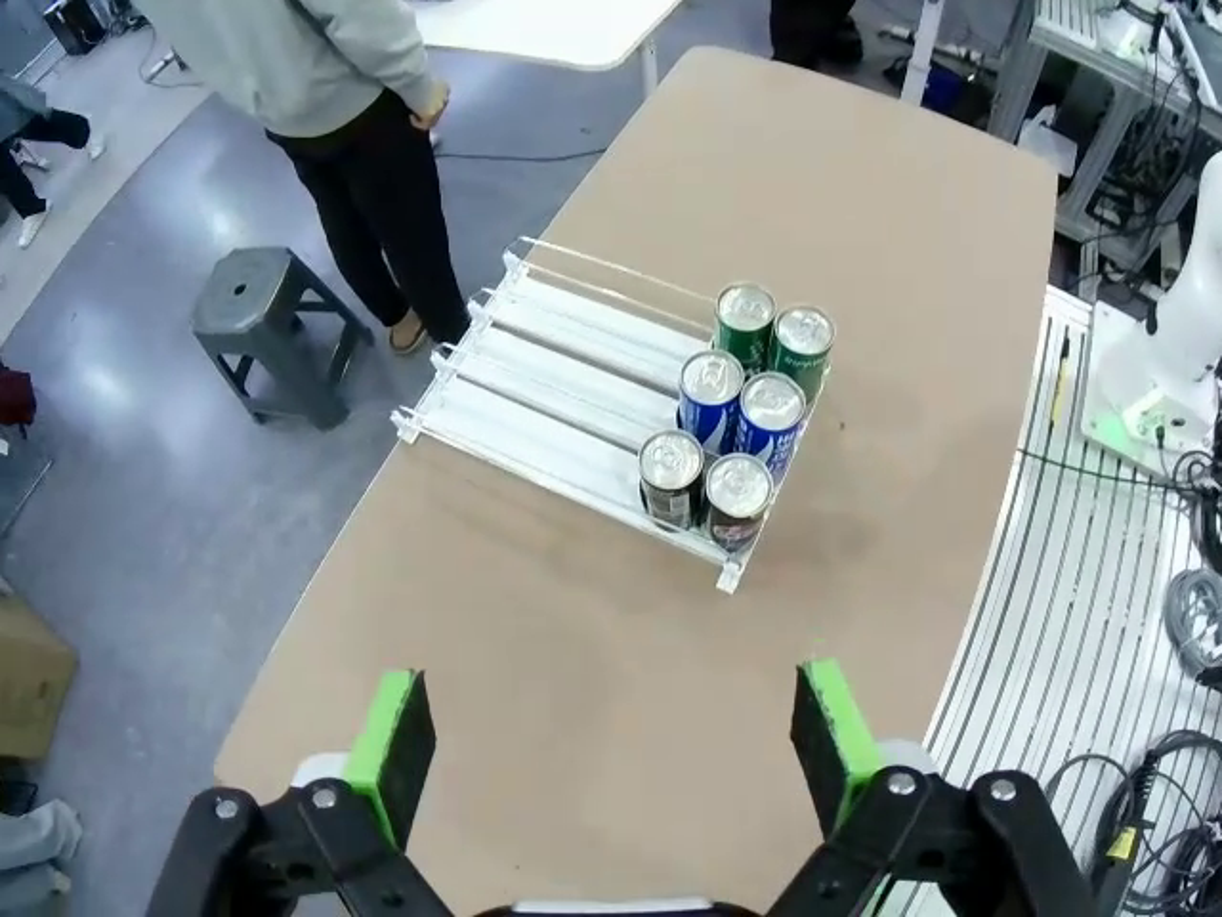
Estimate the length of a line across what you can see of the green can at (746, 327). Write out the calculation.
True size ≈ 4.8 cm
Endpoints: (716, 321), (772, 333)
Size in the image = √((772 - 716)² + (333 - 321)²) = 57 px
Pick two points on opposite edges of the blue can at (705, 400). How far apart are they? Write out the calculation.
True size ≈ 4.6 cm
Endpoints: (681, 397), (737, 406)
Size in the image = √((737 - 681)² + (406 - 397)²) = 57 px
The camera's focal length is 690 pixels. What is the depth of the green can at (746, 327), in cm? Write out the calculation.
Distance = focal length · true size / size in the image = 690 · 4.8 / 57 = 58.1 cm
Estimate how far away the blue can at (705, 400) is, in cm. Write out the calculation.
Distance = focal length · true size / size in the image = 690 · 4.6 / 57 = 55.7 cm
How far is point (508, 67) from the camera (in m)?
2.31
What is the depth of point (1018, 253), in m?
0.74
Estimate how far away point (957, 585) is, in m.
0.59
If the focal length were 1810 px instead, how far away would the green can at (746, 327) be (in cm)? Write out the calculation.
Distance = focal length · true size / size in the image = 1810 · 4.8 / 57 = 152.4 cm
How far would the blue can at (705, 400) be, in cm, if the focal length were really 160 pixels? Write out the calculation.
Distance = focal length · true size / size in the image = 160 · 4.6 / 57 = 12.9 cm
